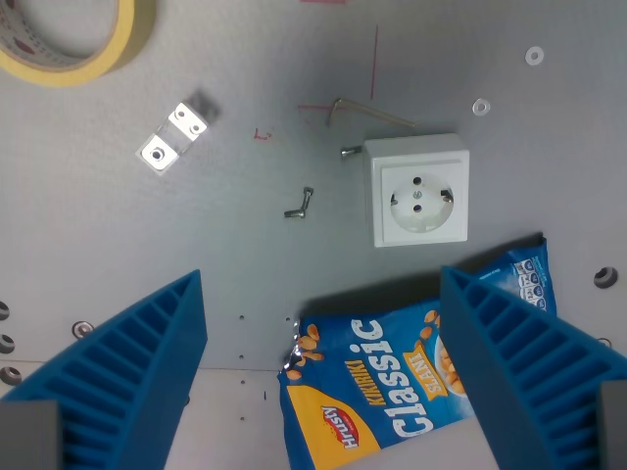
Please verify whether the lens is less than 20 cm from the grey tabletop at pixel [245, 255].
=> No
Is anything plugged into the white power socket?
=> No, it's empty.
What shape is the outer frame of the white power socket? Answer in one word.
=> Square
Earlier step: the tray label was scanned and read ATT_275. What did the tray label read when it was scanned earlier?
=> The tray label read ATT_275.
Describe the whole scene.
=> A grey surface seen from above holds a white power socket, a blue and yellow snack packet, a few screws and washers, and a small metal and clear part. Part of a roll of yellowish tape is in the top left corner. Two blue ribbed gripper fingers reach in from the lower left and lower right.
